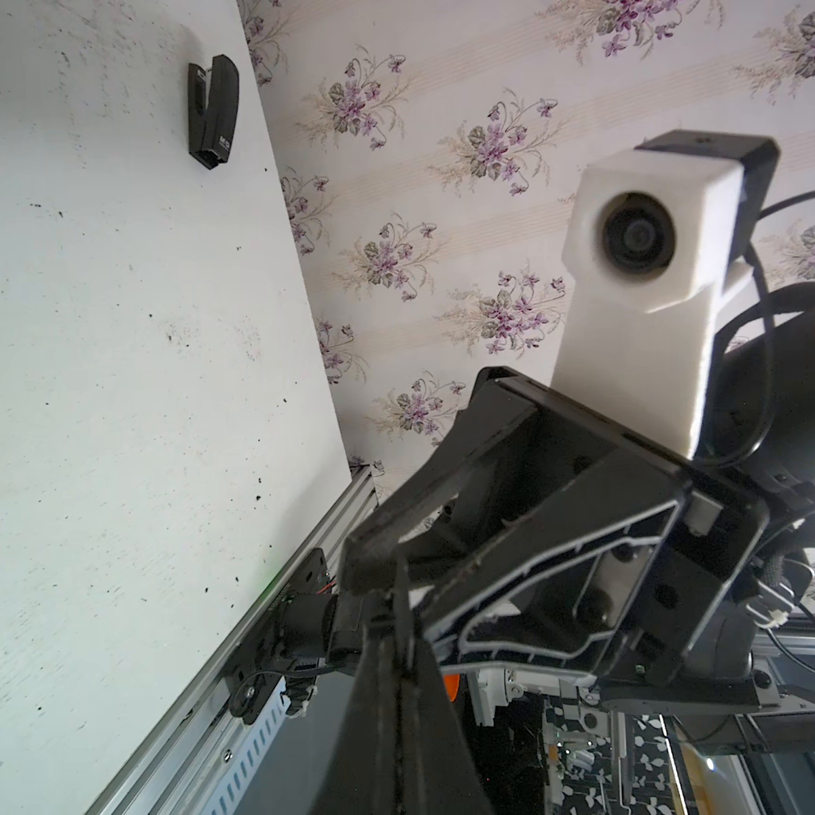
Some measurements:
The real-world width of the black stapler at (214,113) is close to 5.2 cm.
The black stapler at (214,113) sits 47.7 cm from the camera.
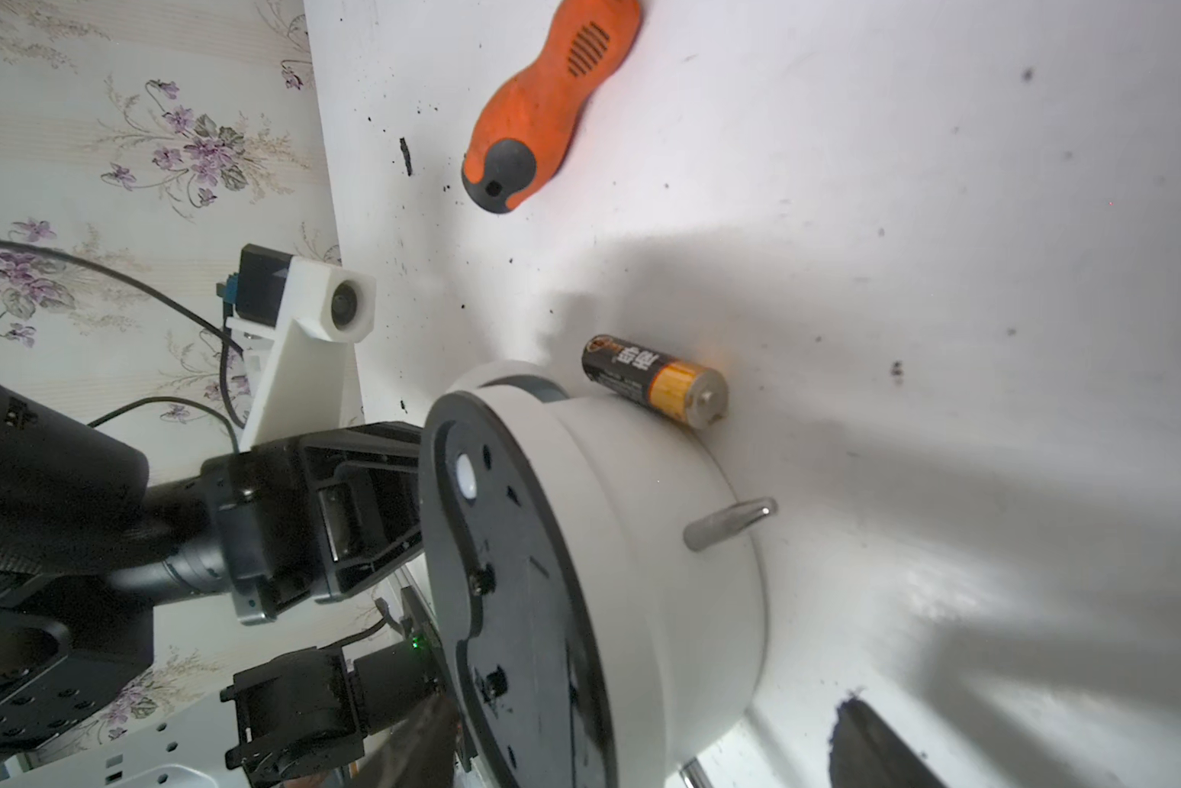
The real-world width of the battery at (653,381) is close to 1.4 cm.
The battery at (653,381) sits 13.1 cm from the camera.
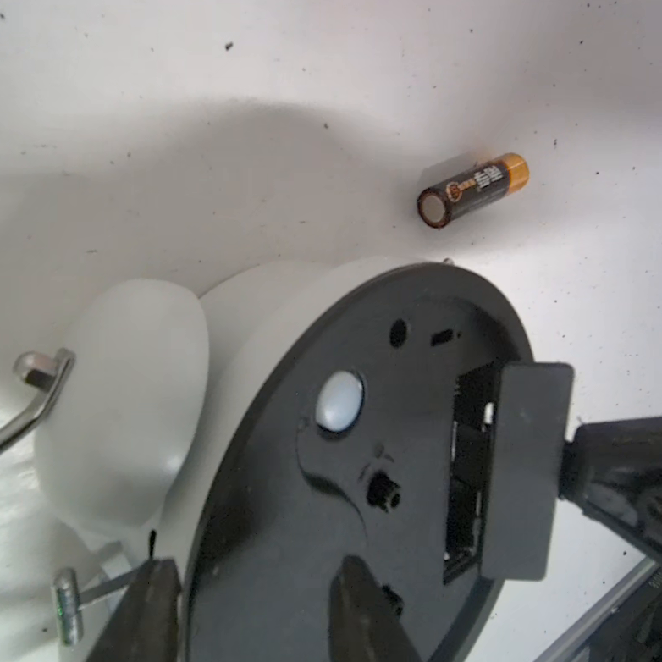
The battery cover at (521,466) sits 14.0 cm from the camera.
